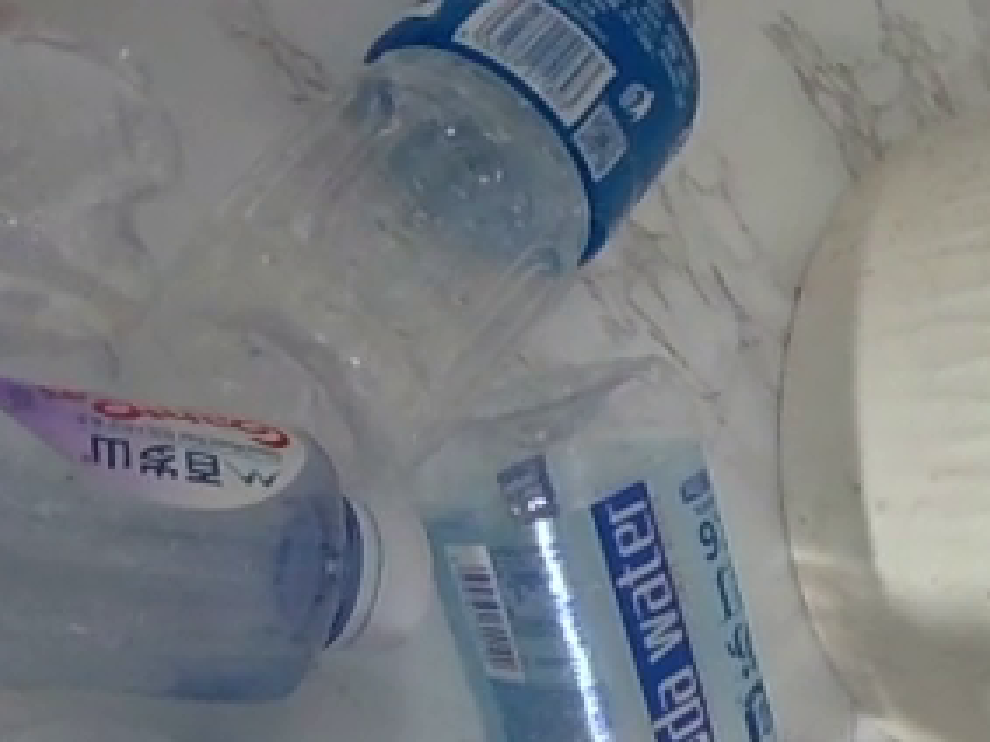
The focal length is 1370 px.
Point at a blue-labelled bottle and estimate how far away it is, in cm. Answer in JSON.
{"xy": [585, 558], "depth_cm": 28.7}
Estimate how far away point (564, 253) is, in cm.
29.3
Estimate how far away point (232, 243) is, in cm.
29.2
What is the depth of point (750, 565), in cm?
40.0
